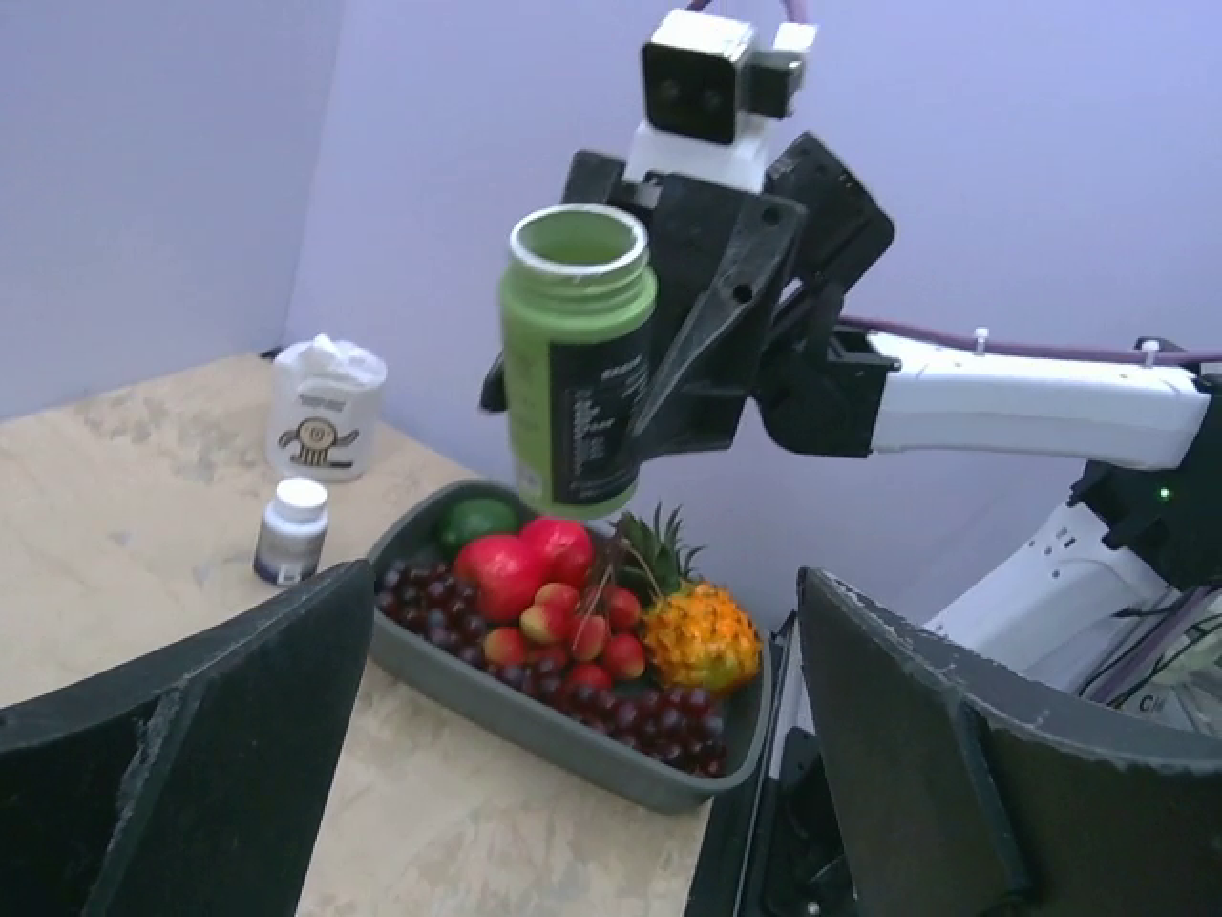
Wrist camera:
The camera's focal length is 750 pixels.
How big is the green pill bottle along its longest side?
~108 mm
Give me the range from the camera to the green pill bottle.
~211 mm
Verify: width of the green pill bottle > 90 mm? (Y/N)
N
